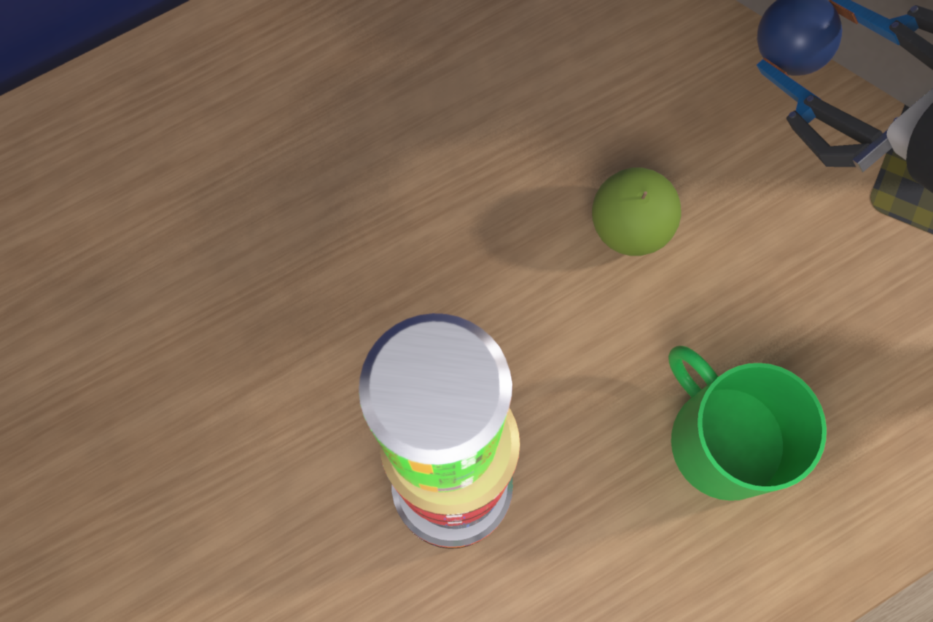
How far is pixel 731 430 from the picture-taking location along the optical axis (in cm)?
79.9

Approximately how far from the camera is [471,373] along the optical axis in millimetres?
358

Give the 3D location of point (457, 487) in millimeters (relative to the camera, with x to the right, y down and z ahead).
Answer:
(-4, 79, 463)

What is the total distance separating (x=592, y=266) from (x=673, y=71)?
0.188 m

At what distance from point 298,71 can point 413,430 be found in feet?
1.935

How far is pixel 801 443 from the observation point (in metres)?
0.752

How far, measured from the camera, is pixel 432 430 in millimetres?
353

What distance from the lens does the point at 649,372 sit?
814 mm

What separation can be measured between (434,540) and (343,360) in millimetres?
172

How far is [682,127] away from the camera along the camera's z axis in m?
0.866

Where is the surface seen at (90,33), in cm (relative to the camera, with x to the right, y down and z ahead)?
(-32.5, -24.0, 89.7)

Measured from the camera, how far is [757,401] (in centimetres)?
80.5

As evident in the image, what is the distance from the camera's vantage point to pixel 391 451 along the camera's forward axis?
14.11 inches

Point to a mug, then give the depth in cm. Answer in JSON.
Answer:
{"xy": [745, 428], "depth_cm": 80.0}

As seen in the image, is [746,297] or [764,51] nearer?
[764,51]

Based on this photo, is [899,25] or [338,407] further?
[338,407]

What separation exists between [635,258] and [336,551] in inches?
12.91

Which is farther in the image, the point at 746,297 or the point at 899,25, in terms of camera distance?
the point at 746,297
